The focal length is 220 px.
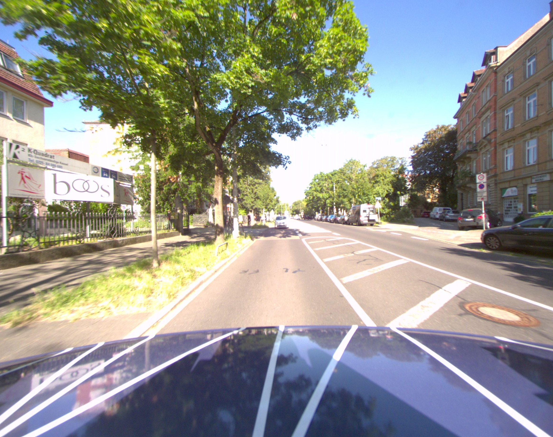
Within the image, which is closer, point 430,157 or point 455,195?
point 455,195

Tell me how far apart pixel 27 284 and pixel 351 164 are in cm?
5144

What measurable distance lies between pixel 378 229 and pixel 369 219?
5741 millimetres

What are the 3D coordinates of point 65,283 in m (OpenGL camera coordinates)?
(-4.73, -1.47, -5.00)

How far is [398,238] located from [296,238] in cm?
635

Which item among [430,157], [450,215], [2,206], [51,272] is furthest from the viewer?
[430,157]

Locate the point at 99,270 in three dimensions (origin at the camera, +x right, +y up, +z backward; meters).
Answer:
(-4.91, -1.45, -6.15)

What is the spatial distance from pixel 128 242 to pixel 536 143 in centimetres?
2998

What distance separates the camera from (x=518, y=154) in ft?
62.7

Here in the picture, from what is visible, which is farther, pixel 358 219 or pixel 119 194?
pixel 358 219

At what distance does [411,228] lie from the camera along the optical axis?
19.5m

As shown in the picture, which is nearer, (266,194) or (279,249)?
(279,249)

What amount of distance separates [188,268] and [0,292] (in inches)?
136

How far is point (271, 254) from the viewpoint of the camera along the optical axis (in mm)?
9258

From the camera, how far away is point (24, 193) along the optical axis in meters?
7.22

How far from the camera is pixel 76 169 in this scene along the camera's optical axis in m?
9.00

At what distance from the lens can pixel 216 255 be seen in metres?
7.48

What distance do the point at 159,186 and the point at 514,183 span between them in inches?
1402

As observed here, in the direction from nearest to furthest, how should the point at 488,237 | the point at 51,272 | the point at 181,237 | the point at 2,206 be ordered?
the point at 51,272 < the point at 2,206 < the point at 488,237 < the point at 181,237

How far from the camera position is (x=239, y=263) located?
24.9ft

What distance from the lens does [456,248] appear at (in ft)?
31.0

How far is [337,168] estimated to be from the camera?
195ft

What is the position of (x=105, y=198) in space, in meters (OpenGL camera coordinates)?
(-7.18, 0.83, -9.29)
